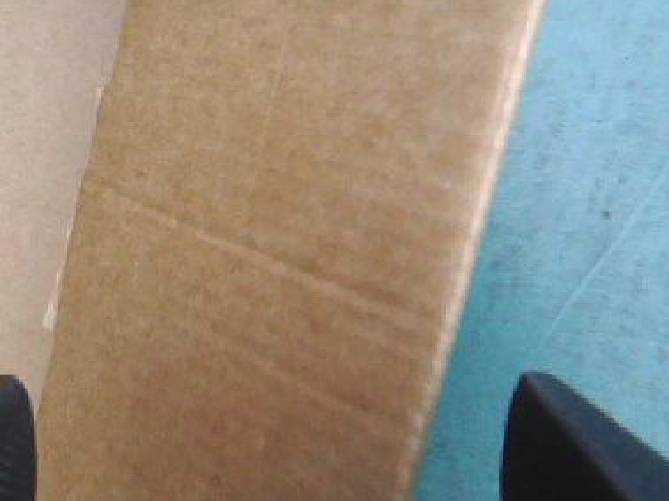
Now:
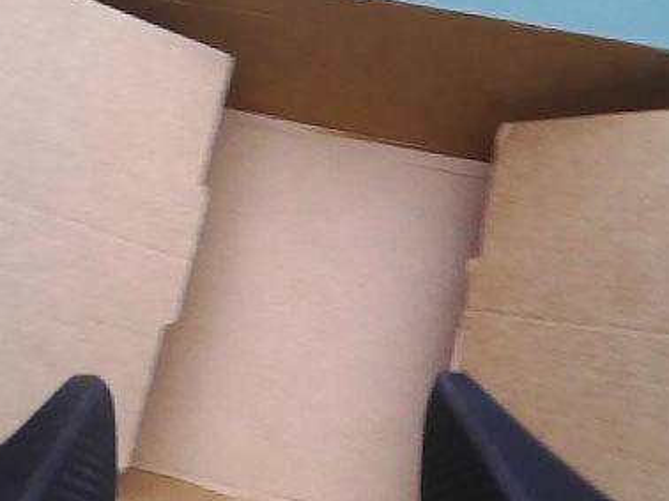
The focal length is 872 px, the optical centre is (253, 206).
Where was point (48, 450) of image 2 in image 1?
on the gripper
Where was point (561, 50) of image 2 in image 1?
out of view
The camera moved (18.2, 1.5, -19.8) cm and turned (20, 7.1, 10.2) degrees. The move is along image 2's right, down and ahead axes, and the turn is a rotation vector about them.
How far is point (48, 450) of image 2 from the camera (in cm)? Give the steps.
In image 1: it moves with the camera, so can't triangulate
Estimated depth ≈ 9.6 cm
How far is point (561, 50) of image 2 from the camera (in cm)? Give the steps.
In image 1: out of view, so can't triangulate
Estimated depth ≈ 31.9 cm
